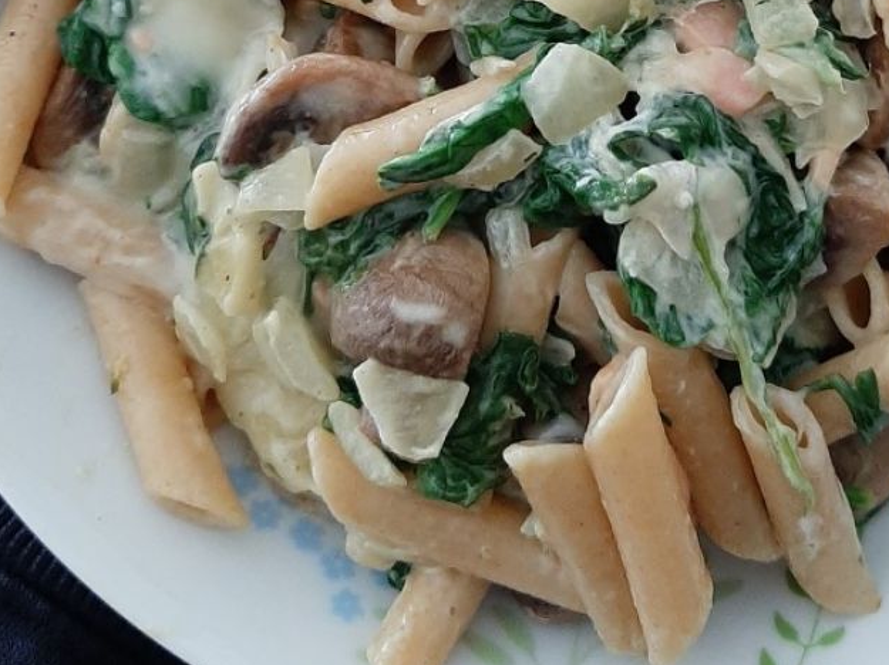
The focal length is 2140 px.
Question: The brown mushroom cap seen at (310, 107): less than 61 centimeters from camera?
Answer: yes

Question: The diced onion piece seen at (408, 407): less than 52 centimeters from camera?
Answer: yes

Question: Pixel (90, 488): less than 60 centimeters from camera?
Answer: yes

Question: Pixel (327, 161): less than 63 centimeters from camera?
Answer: yes

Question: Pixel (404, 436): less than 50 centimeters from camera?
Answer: yes

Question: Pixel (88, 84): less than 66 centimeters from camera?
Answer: yes

